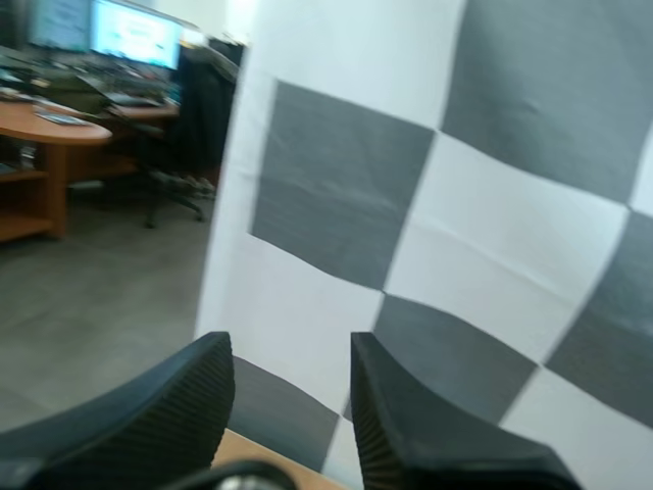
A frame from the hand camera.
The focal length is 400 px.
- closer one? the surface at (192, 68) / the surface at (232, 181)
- The surface at (232, 181)
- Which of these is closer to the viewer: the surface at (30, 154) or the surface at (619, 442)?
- The surface at (619, 442)
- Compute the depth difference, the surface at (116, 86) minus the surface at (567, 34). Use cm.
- About 262.2 centimetres
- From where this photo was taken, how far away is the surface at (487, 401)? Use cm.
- About 37.6 centimetres
